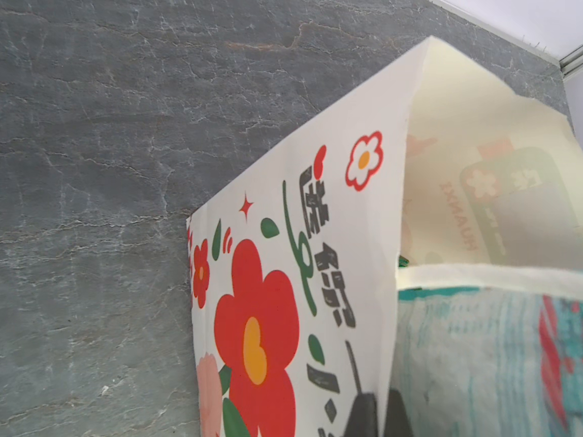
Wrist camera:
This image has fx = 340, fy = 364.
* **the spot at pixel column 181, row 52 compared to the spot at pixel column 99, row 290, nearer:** the spot at pixel column 99, row 290
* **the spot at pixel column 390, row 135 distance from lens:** 86 millimeters
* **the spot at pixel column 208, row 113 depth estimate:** 376 millimeters
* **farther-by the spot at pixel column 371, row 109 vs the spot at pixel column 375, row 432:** 22 millimeters
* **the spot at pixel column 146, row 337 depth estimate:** 315 millimeters
